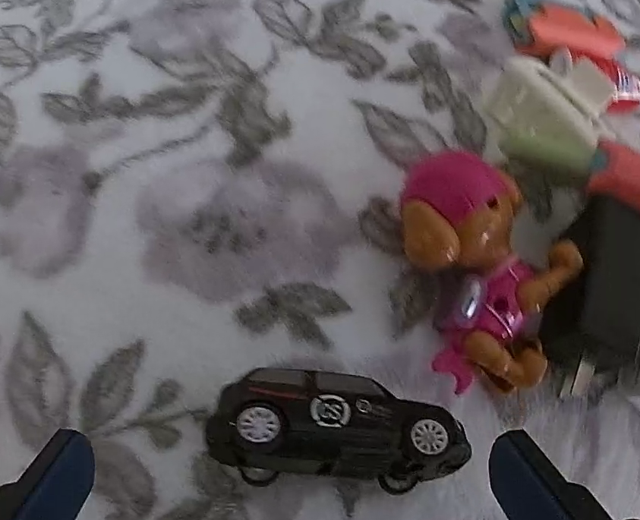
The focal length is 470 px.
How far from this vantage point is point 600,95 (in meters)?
0.173

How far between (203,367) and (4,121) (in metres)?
0.151

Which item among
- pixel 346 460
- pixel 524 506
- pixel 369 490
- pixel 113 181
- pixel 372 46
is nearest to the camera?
pixel 524 506

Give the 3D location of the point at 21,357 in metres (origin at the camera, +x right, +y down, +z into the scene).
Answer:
(-0.105, 0.033, 0.138)

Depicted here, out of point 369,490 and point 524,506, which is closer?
point 524,506

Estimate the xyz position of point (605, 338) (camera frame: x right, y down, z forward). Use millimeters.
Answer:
(88, 22, 122)

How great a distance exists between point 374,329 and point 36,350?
0.119 m

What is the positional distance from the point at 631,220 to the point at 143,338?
169 millimetres

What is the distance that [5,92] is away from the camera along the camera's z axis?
7.07 inches

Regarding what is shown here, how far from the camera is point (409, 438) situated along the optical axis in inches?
4.40

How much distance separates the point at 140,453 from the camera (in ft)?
0.432

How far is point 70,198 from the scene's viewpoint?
16.1cm

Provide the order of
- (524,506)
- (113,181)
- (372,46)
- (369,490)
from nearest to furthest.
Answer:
1. (524,506)
2. (369,490)
3. (113,181)
4. (372,46)

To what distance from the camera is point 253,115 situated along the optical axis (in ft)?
0.592

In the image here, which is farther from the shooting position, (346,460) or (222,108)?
(222,108)

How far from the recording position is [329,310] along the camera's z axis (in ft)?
0.506

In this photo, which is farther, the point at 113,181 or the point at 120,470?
the point at 113,181

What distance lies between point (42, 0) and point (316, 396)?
264 mm

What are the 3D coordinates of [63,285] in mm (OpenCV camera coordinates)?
(-92, 8, 149)

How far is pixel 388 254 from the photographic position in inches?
6.44

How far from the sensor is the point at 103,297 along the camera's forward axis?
149mm

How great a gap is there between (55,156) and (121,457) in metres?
0.123

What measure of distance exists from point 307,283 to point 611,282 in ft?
0.332
